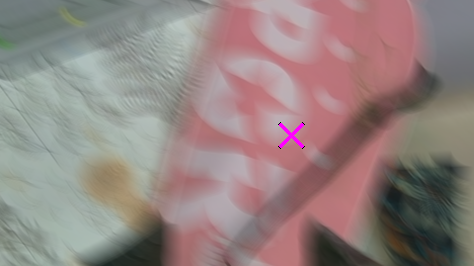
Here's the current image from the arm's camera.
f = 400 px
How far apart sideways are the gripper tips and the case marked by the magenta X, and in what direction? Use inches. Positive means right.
1.9
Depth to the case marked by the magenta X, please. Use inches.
14.8
